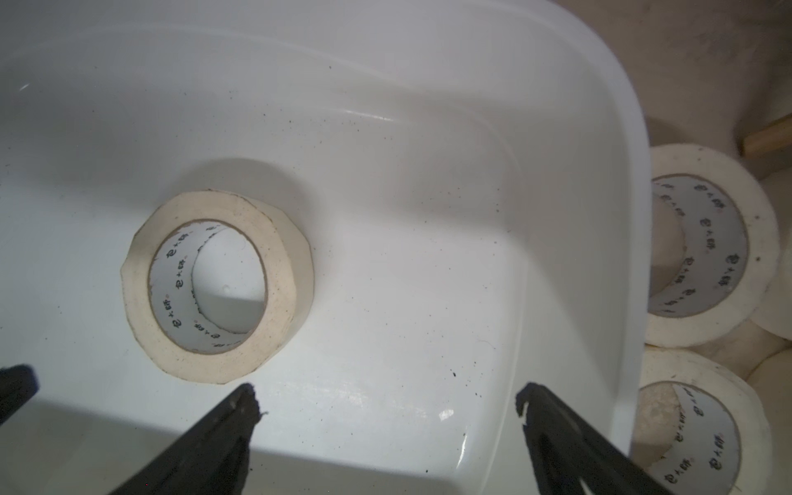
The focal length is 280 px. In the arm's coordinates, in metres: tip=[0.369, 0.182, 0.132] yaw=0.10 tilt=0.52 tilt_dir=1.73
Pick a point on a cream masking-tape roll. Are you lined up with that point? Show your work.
Cream masking-tape roll: at (716, 458)
Spot straight below the gripper: (398, 327)
Gap right in the picture ≈ 0.204 m
Gap up in the picture ≈ -0.070 m
Picture right, in the arm's axes = (cos(yaw), sin(yaw)) = (cos(0.10), sin(0.10)) = (0.995, 0.100)
Picture up, in the arm's axes = (-sin(yaw), cos(yaw)) = (-0.100, 0.995)
Move = gap right × picture right + gap up × picture up = 0.204 × (0.995, 0.100) + (-0.070) × (-0.100, 0.995) = (0.210, -0.049) m
New position = tip + move = (0.369, 0.182) + (0.210, -0.049) = (0.579, 0.133) m
Length of the move = √(0.210² + (-0.049)²) = 0.216 m
Lined up (within 0.02 m)? 0.216 ≥ 0.02, so no
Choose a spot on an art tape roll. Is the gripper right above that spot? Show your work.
Art tape roll: at (196, 351)
Spot straight below the gripper: (398, 327)
Gap right in the picture ≈ -0.131 m
Gap up in the picture ≈ -0.009 m
Picture right, in the arm's axes = (cos(yaw), sin(yaw)) = (cos(0.10), sin(0.10)) = (0.995, 0.100)
Picture up, in the arm's axes = (-sin(yaw), cos(yaw)) = (-0.100, 0.995)
Move = gap right × picture right + gap up × picture up = -0.131 × (0.995, 0.100) + (-0.009) × (-0.100, 0.995) = (-0.129, -0.022) m
New position = tip + move = (0.369, 0.182) + (-0.129, -0.022) = (0.240, 0.160) m
Length of the move = √((-0.129)² + (-0.022)²) = 0.131 m
Lined up (within 0.02 m)? 0.131 ≥ 0.02, so no
